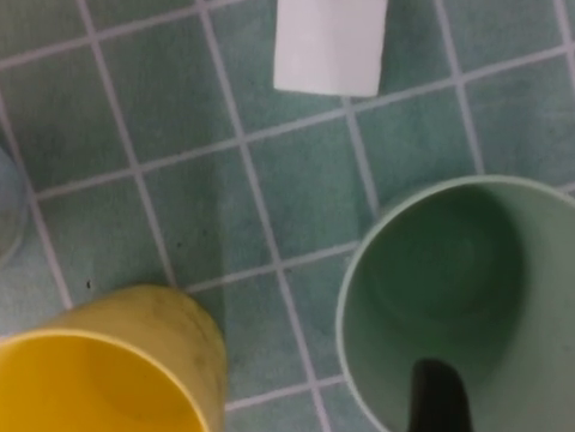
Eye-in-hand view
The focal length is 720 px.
Operator: Pick the farther one: the surface at (342, 307) or the surface at (388, 7).
Robot: The surface at (388, 7).
Operator: Depth reading at the surface at (524, 161) in cm? Roughly is fine.
Robot: Approximately 25 centimetres.
Operator: How far from the camera would you say the surface at (395, 29) is in cm? Roughly is fine.
Robot: Approximately 25 centimetres.
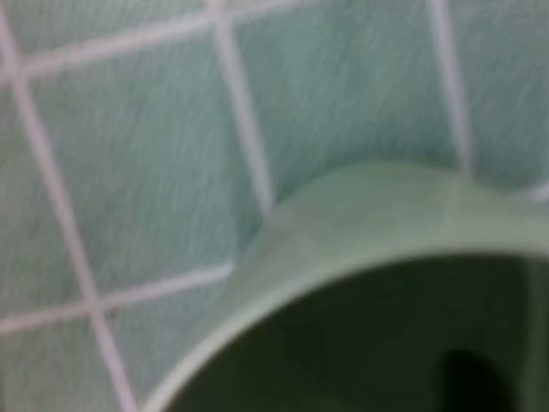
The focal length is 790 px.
Operator: Depth reading at the surface at (136, 283) in cm? Roughly is fine.
Robot: Approximately 16 centimetres.
Operator: How far from the camera would you say the surface at (450, 367) is in cm? Roughly is fine.
Robot: Approximately 11 centimetres.
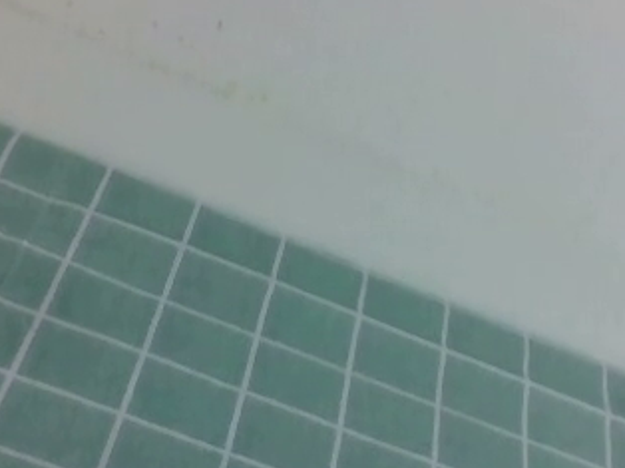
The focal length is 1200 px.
Operator: Depth reading at the surface at (602, 239) in cm? Roughly is fine.
Robot: Approximately 65 centimetres.
Operator: How far from the camera would you say the surface at (387, 285) is in cm? Roughly is fine.
Robot: Approximately 66 centimetres.
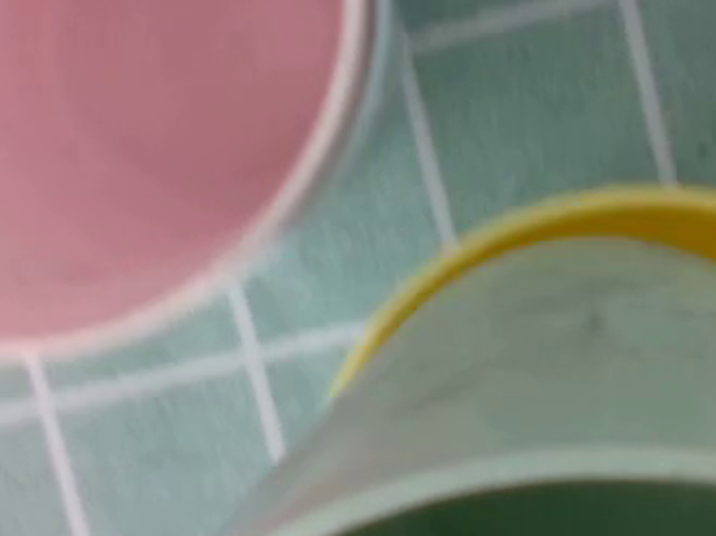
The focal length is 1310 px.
Operator: Depth reading at the surface at (103, 94) in cm? Roughly is fine.
Robot: Approximately 22 centimetres.
Operator: How far from the camera would you say the surface at (172, 341) is in cm? Roughly is fine.
Robot: Approximately 25 centimetres.
